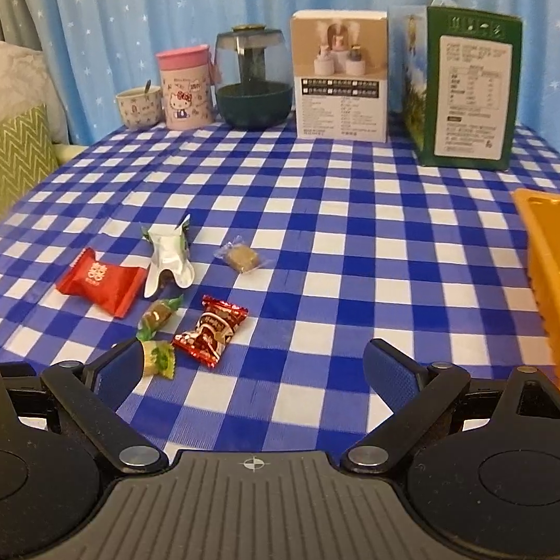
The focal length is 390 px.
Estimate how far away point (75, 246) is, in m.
0.378
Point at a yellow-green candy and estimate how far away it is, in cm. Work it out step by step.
Pixel: (159, 358)
Edges: (158, 341), (158, 376)
Size in the image = 376 - 341 = 35 px
Real size ≈ 2.4 cm
Depth = focal length × real size / size in the image = 390 × 2.4 / 35 = 26.7 cm
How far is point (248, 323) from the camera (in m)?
0.277
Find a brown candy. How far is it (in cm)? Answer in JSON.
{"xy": [241, 257], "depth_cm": 32.5}
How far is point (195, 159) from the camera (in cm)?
52.2
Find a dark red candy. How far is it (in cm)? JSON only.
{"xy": [212, 330], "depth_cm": 25.7}
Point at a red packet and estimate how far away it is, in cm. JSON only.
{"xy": [100, 281], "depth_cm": 29.6}
